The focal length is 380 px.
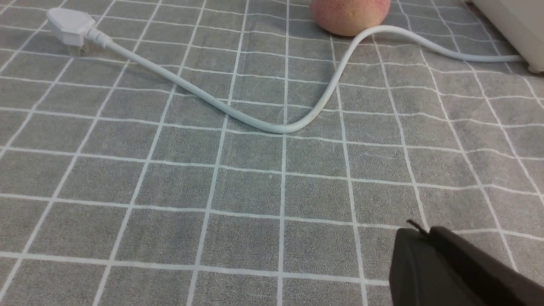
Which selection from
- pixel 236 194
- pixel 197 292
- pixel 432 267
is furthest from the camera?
pixel 236 194

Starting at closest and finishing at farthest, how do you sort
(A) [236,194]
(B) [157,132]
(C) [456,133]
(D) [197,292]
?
(D) [197,292]
(A) [236,194]
(B) [157,132]
(C) [456,133]

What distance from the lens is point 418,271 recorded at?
0.289ft

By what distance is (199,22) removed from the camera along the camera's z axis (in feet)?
1.35

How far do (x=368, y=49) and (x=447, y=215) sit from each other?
212 millimetres

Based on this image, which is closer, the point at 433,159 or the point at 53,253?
the point at 53,253

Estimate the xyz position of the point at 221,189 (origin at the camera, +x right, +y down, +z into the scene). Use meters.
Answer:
(-0.036, 0.022, 0.261)

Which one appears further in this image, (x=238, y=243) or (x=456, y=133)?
(x=456, y=133)

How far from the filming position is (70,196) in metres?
0.24

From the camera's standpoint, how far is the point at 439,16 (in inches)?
19.04

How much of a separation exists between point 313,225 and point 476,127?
0.19m

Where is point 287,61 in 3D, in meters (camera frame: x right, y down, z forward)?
(0.013, -0.095, 0.377)

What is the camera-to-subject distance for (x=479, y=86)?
38.0cm

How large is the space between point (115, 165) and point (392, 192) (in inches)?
7.68

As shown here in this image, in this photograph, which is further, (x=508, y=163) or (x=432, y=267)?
(x=508, y=163)

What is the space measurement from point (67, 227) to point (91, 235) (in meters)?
0.02

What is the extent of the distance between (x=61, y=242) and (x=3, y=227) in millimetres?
37

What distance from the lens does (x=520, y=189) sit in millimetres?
291

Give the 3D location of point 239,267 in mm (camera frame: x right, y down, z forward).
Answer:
(-21, 64, 224)

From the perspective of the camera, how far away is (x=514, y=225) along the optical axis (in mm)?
266

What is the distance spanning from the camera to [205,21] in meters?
0.41

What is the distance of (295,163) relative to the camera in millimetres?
284

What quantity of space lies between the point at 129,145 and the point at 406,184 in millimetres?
204
